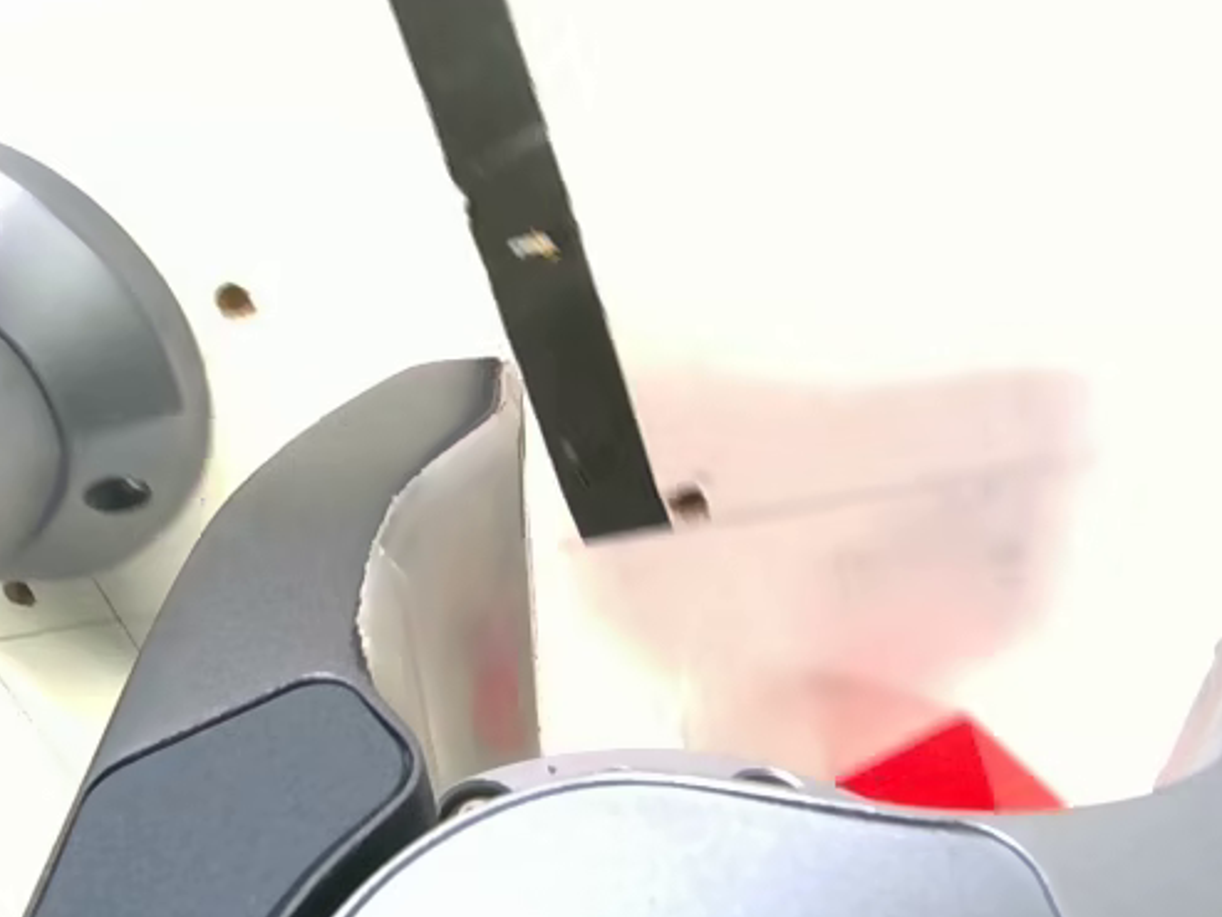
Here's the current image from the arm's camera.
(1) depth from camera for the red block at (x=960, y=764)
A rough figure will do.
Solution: About 22 centimetres
